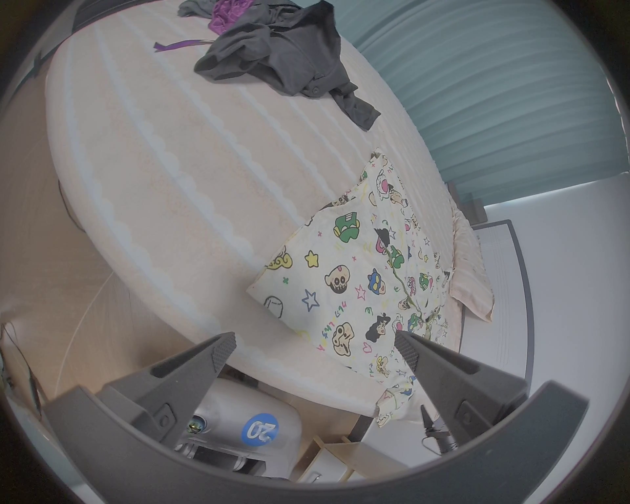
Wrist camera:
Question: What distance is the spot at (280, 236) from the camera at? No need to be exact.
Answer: The depth is 19 cm.

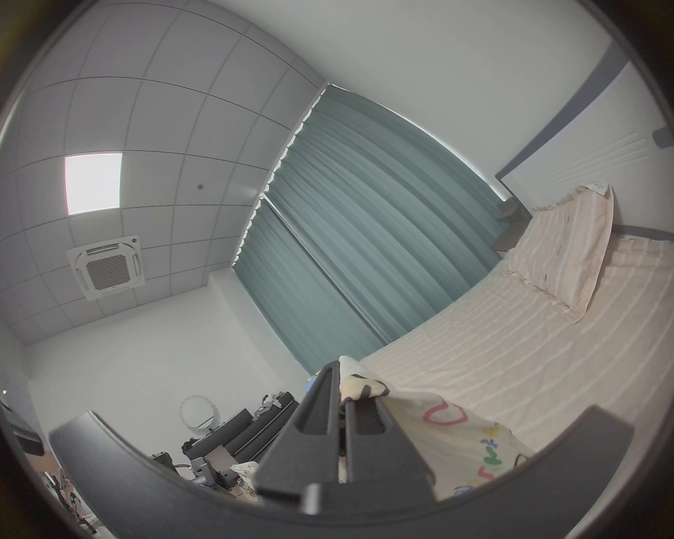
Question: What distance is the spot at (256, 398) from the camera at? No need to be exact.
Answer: The depth is 225 cm.

